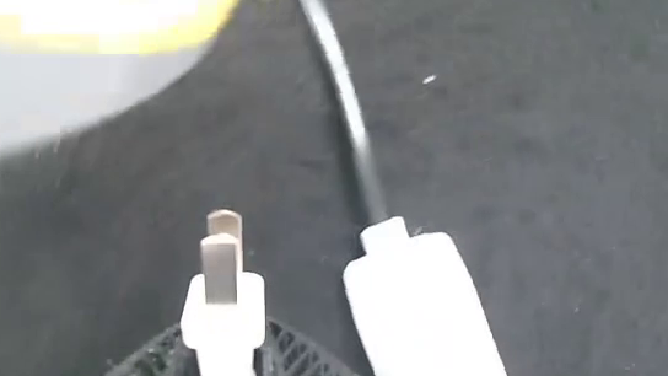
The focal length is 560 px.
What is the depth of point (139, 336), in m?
0.15
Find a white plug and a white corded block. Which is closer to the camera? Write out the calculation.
White plug: pixel (222, 320), depth ≈ 10.8 cm
White corded block: pixel (421, 326), depth ≈ 14.5 cm
Comparison: 10.8 < 14.5
Closer: white plug
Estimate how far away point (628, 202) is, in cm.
17.8
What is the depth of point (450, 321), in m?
0.15
